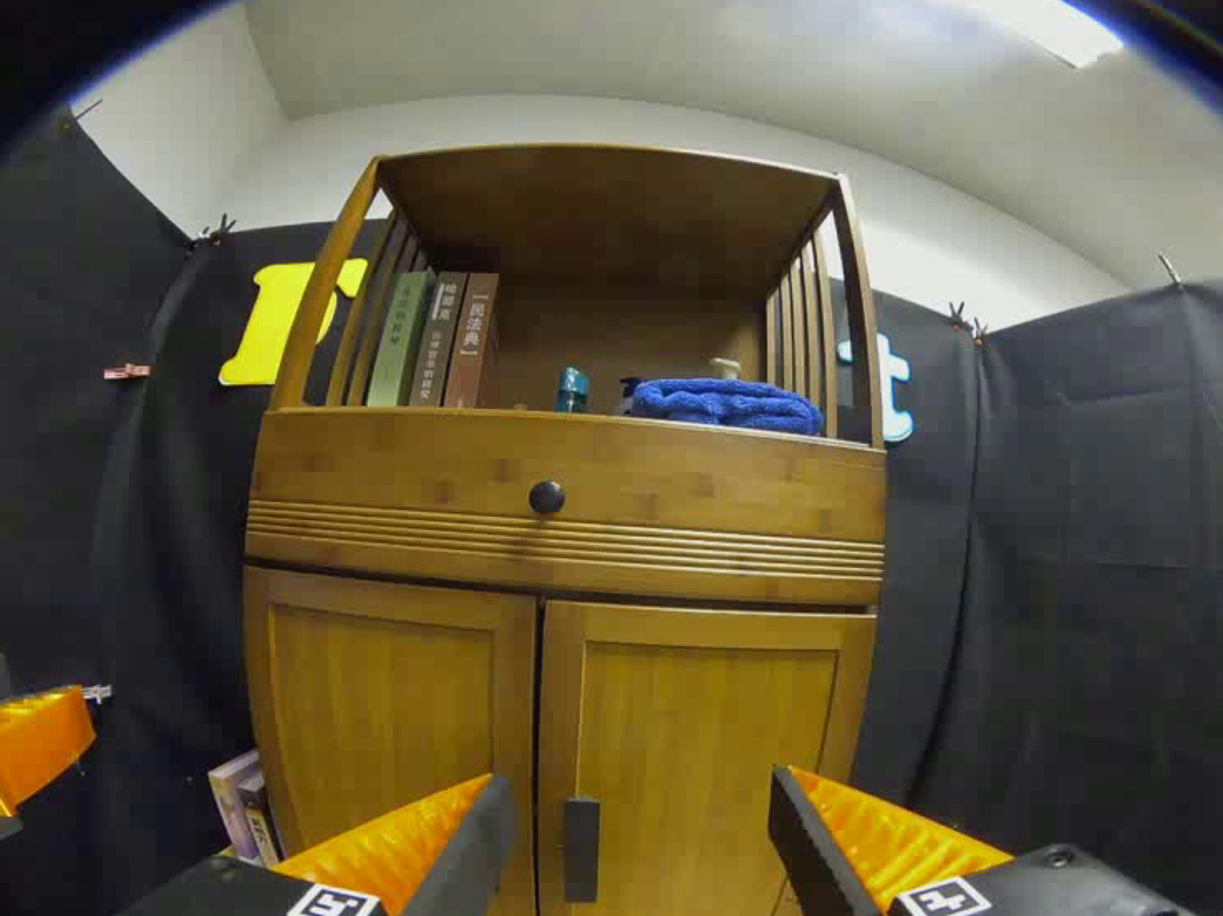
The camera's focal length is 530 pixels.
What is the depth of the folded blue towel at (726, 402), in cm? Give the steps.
Actual span ≈ 19.3 cm
Endpoints: (626, 393), (822, 412)
Apparent span = √((822 - 626)² + (412 - 393)²) = 197 px
Depth = focal length × actual span / apparent span = 530 × 19.3 / 197 = 51.9 cm
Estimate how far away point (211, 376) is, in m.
0.731
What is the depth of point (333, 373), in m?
0.509
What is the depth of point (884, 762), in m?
1.122
